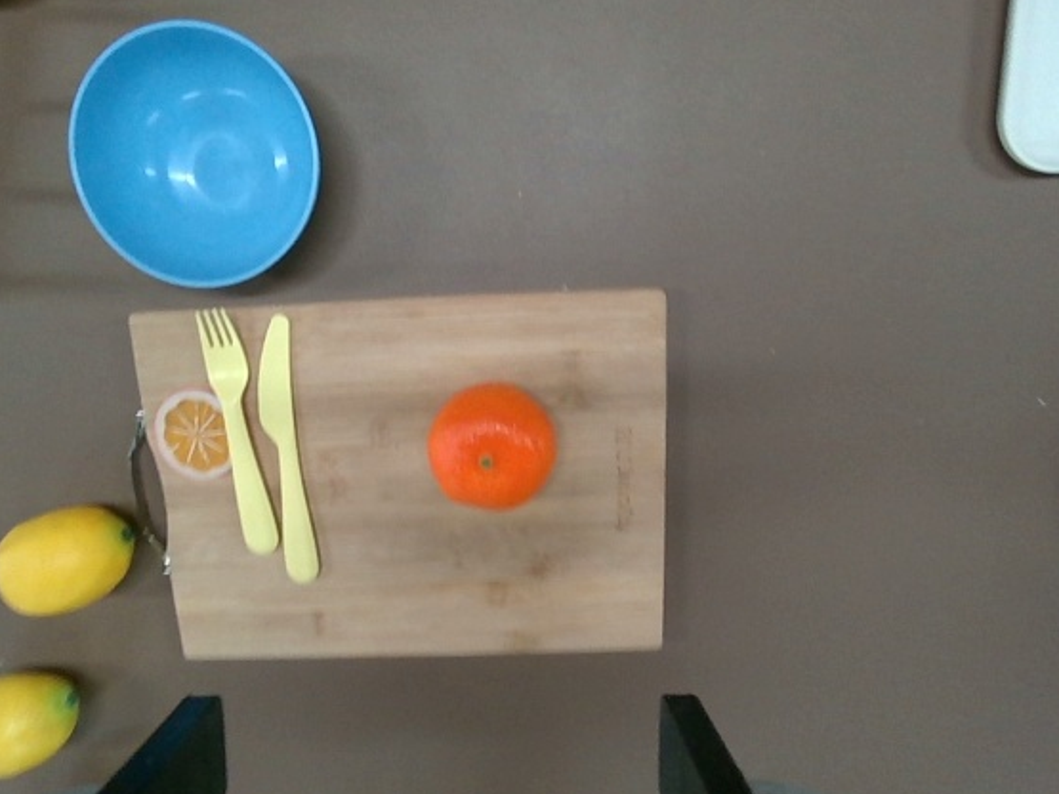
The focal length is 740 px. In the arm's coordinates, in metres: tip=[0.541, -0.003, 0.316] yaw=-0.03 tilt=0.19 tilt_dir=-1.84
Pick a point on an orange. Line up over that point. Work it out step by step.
Orange: pixel (489, 445)
Going straight down, the gripper lands at: (492, 417)
Gap right in the picture ≈ -0.002 m
Gap up in the picture ≈ -0.014 m
Picture right, in the arm's axes = (cos(yaw), sin(yaw)) = (cos(-0.03), sin(-0.03)) = (1.000, -0.030)
Picture up, in the arm's axes = (-sin(yaw), cos(yaw)) = (0.030, 1.000)
Move = gap right · picture right + gap up · picture up = -0.002 · (1.000, -0.030) + (-0.014) · (0.030, 1.000) = (-0.002, -0.014) m
Goal = tip + move = (0.541, -0.003) + (-0.002, -0.014) = (0.539, -0.017) m
Length of the move = √((-0.002)² + (-0.014)²) = 0.014 m
Lined up to begin with (within 0.02 m)? 0.014 < 0.02, so yes
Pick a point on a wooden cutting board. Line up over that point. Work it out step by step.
Wooden cutting board: pixel (418, 598)
Going straight down, the gripper lands at: (492, 417)
Gap right in the picture ≈ -0.054 m
Gap up in the picture ≈ -0.135 m
Picture right, in the arm's axes = (cos(yaw), sin(yaw)) = (cos(-0.03), sin(-0.03)) = (1.000, -0.030)
Picture up, in the arm's axes = (-sin(yaw), cos(yaw)) = (0.030, 1.000)
Move = gap right · picture right + gap up · picture up = -0.054 · (1.000, -0.030) + (-0.135) · (0.030, 1.000) = (-0.058, -0.133) m
Goal = tip + move = (0.541, -0.003) + (-0.058, -0.133) = (0.483, -0.136) m
Length of the move = √((-0.058)² + (-0.133)²) = 0.145 m
Lined up to begin with (within 0.02 m)? 0.145 ≥ 0.02, so no
